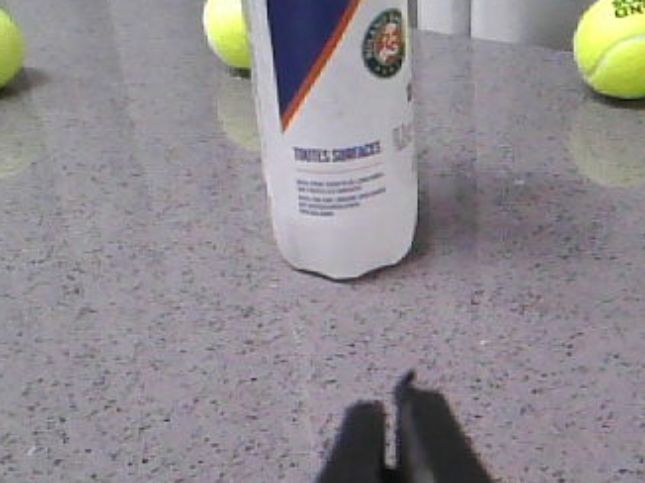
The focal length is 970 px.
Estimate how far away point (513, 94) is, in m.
0.654
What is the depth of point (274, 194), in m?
0.454
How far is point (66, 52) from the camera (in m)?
0.766
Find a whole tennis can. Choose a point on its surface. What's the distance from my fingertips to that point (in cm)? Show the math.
Where the fingertips would meet: pixel (404, 470), depth ≈ 11.7 cm
Whole tennis can: pixel (323, 28), depth ≈ 39.4 cm
Ahead = object depth - fingertip depth = 39.4 - 11.7 = 27.7 cm
Right of the fingertips ≈ -2.6 cm
Down from the fingertips ≈ -10.2 cm
Straight-line distance = √(ahead² + right² + down²) = √(27.7² + (-2.6)² + (-10.2)²) = 29.6 cm
